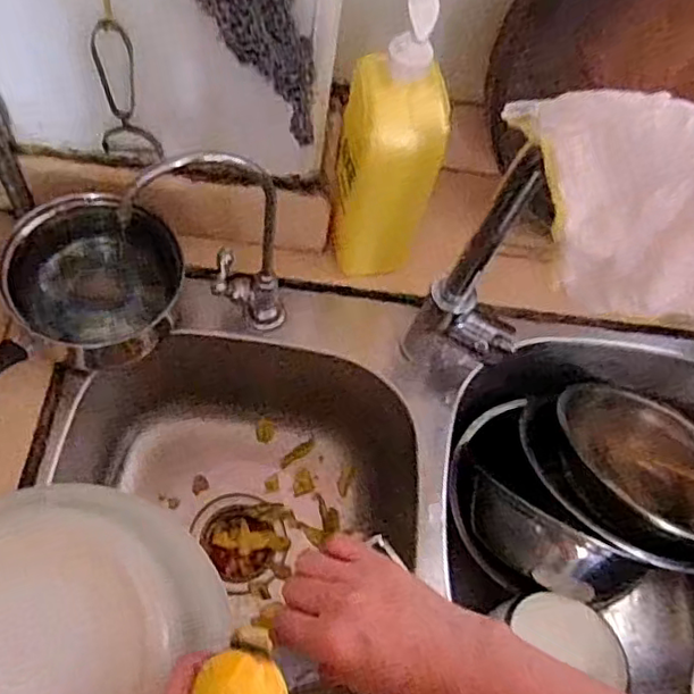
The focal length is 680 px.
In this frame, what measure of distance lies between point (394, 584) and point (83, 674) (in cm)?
21.8

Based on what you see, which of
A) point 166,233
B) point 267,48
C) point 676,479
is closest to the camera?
point 267,48

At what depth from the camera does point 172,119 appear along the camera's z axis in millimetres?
593

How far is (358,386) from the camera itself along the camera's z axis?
71.3cm

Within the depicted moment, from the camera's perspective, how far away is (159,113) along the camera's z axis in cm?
58.5

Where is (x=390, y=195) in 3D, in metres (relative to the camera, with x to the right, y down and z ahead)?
(0.035, -0.133, 0.612)

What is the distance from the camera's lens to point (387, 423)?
73.2cm

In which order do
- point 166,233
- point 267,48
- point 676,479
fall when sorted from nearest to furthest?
point 267,48
point 166,233
point 676,479

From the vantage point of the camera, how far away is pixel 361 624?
0.38 meters

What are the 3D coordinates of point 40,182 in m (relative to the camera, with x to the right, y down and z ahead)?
(-0.310, -0.165, 0.657)

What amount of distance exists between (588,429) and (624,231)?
420 mm

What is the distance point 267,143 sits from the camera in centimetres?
62.7

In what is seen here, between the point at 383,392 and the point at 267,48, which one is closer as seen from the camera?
the point at 267,48

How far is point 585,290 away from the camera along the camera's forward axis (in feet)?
1.54

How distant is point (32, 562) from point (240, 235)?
381 mm

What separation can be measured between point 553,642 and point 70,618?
48.6 centimetres

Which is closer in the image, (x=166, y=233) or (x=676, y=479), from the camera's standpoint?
(x=166, y=233)

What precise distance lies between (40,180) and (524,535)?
0.59 m

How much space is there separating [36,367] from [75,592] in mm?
252

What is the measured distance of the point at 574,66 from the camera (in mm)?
631

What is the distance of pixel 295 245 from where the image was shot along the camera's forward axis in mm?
702

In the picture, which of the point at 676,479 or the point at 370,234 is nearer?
the point at 370,234

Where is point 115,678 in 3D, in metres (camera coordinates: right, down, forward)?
(-0.155, 0.221, 0.433)
